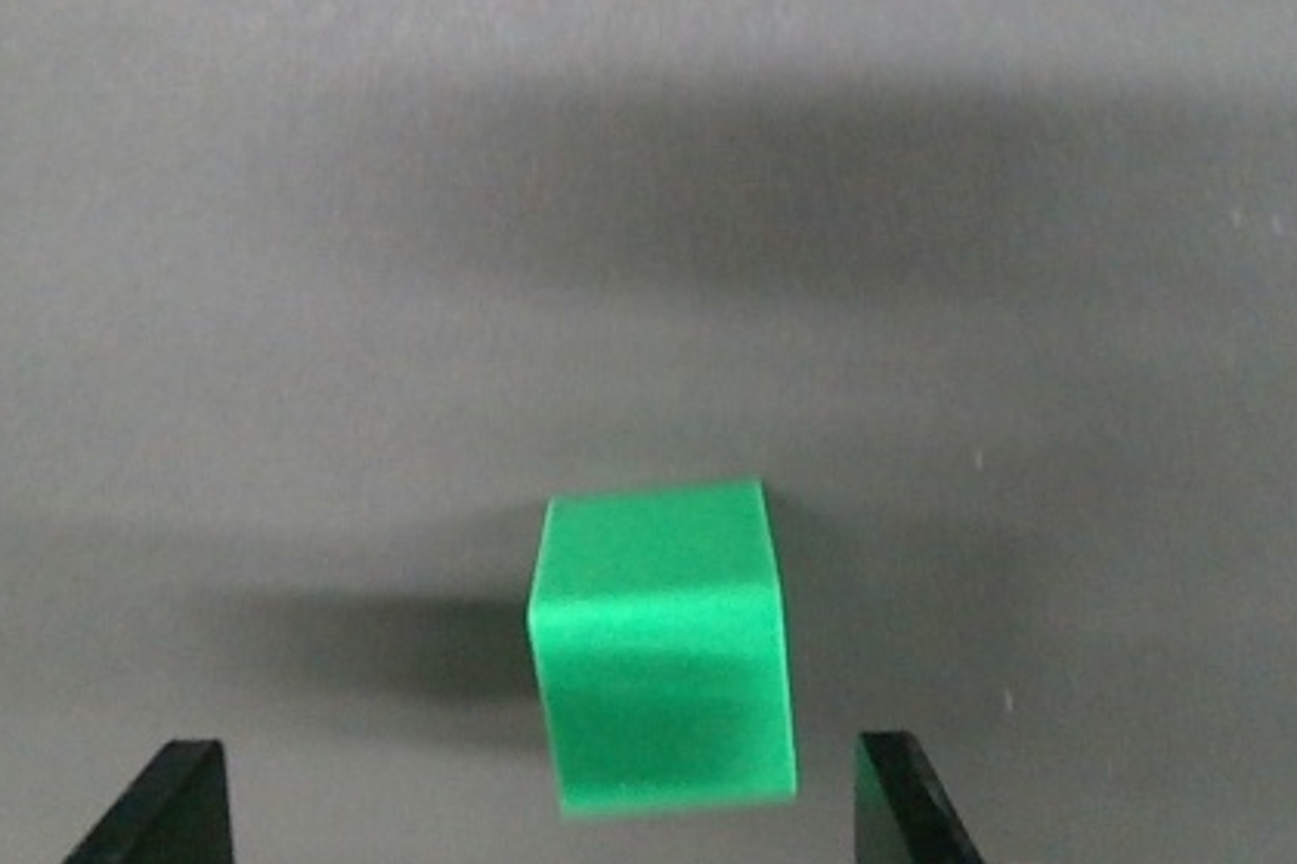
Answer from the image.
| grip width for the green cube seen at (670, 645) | 0.035 m |
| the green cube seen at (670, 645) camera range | 0.164 m |
